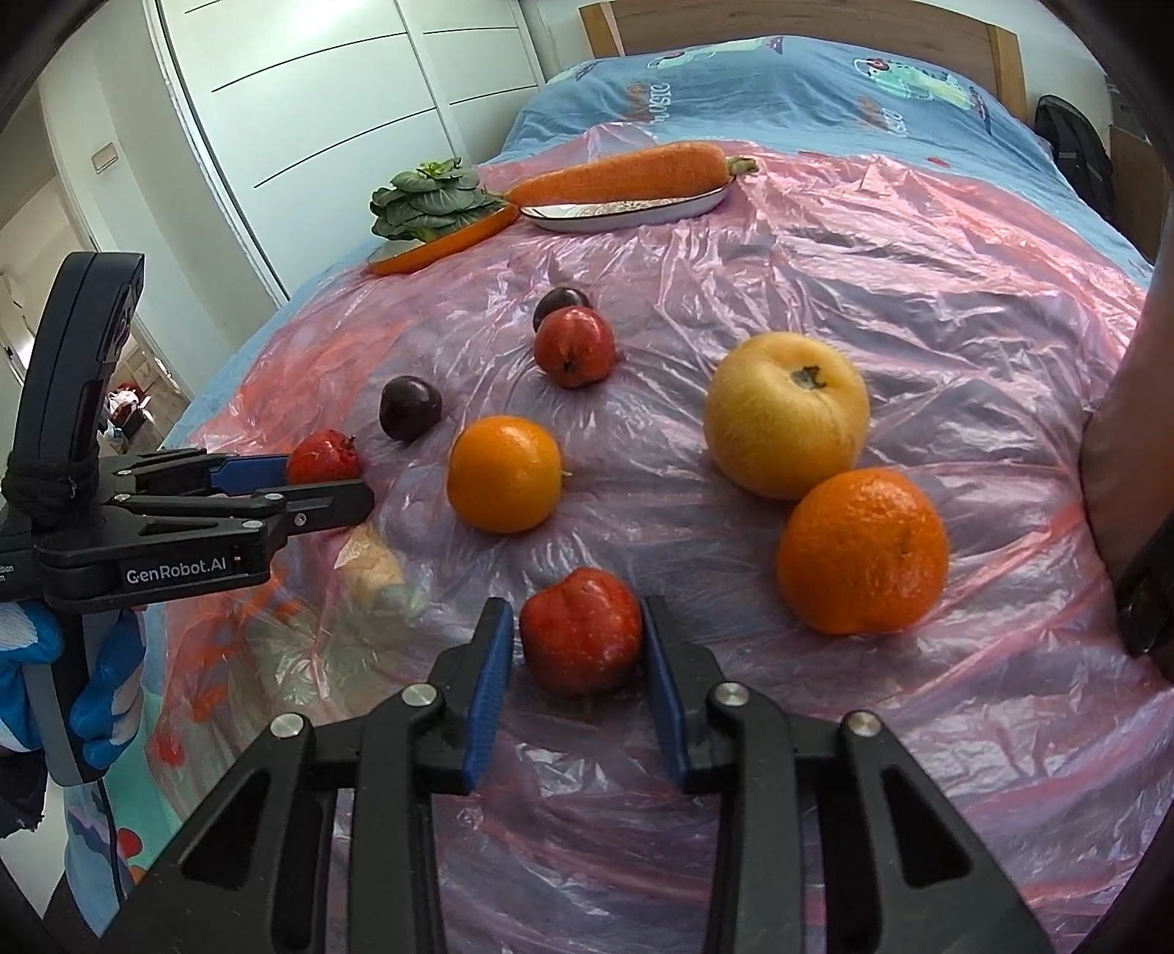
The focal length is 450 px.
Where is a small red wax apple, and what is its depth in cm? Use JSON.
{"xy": [580, 630], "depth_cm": 9.8}
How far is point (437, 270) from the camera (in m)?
0.310
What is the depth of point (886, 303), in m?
0.147
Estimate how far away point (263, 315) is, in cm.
82.4
